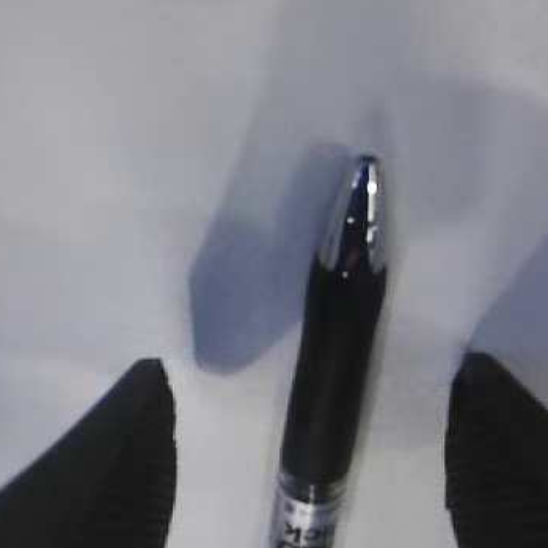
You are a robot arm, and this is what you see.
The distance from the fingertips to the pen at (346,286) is 2 cm.
